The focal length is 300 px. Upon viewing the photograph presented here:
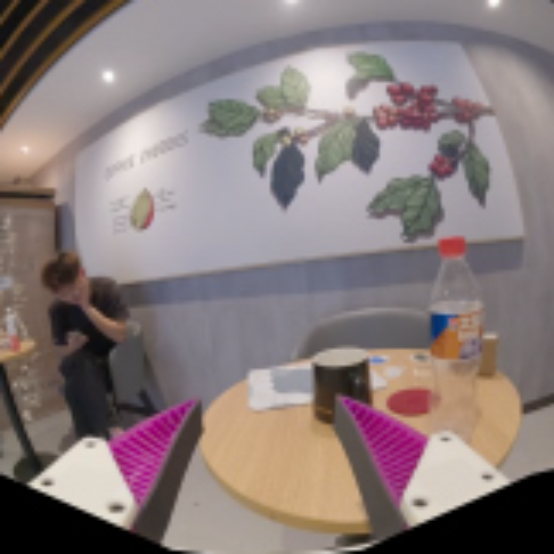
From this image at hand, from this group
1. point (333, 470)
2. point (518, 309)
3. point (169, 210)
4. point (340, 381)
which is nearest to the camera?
point (333, 470)

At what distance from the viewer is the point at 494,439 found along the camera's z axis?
248 millimetres

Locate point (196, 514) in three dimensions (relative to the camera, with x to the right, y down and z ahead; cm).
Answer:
(-35.8, 107.8, 99.7)

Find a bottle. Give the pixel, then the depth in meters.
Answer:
(456,306), 0.246 meters

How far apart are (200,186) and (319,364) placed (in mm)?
1460

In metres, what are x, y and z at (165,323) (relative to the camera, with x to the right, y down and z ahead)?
(-0.701, 0.287, 1.786)

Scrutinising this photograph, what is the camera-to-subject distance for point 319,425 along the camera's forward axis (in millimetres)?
389

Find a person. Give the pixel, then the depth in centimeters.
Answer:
(80,336), 118.4 centimeters

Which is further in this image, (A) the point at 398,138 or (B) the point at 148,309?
(B) the point at 148,309

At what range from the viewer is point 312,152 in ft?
4.600

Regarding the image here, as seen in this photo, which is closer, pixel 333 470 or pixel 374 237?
pixel 333 470

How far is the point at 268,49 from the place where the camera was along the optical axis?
1.429m

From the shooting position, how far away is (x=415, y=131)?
1.230m

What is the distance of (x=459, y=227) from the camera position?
47.52 inches

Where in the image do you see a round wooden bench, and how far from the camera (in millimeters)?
[295,456], 319 millimeters

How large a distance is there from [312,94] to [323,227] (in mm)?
739

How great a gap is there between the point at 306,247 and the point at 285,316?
1.195 ft

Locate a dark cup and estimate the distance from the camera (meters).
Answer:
(340, 377), 0.383 meters

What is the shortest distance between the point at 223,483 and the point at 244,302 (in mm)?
1327

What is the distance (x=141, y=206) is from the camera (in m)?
1.774

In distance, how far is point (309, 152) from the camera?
140.8 cm
